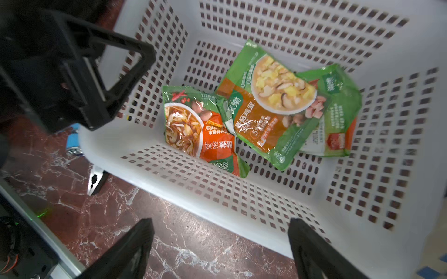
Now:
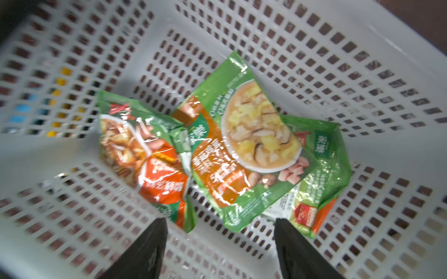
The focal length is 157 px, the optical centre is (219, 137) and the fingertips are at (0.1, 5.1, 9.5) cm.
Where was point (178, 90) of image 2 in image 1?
[212, 78]
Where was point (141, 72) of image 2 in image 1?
[184, 73]
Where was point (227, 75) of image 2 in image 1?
[246, 57]
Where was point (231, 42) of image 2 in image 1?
[244, 33]
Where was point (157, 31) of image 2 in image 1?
[190, 43]
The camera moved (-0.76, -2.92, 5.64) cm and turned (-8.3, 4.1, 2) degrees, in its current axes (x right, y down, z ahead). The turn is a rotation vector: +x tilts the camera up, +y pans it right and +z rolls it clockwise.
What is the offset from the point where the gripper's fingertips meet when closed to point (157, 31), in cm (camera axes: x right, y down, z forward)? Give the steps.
Match in image 1: (190, 43)
Lens distortion: small, but non-square pixels can throw off triangulation
Depth ≈ 19.5 cm
Right of the camera ≈ -7.7 cm
Down from the camera ≈ -12.3 cm
Offset = (right, down, depth) − fingertips = (-7.7, -12.3, 19.5) − (0.1, 5.1, 9.5) = (-7.8, -17.4, 10.0) cm
Would the fingertips close on that exact spot? no
